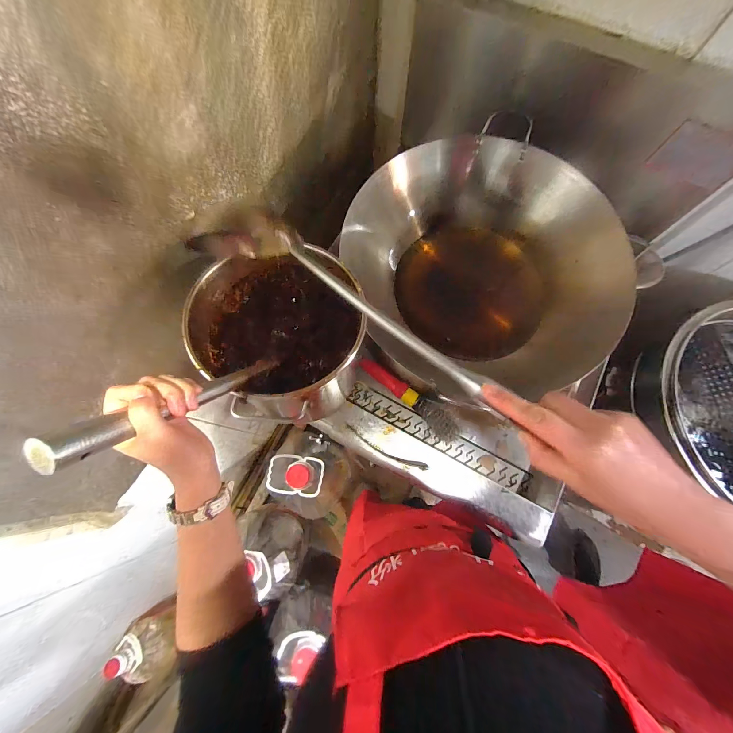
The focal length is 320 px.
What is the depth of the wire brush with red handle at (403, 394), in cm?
69.6
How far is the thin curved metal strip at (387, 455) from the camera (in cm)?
64.6
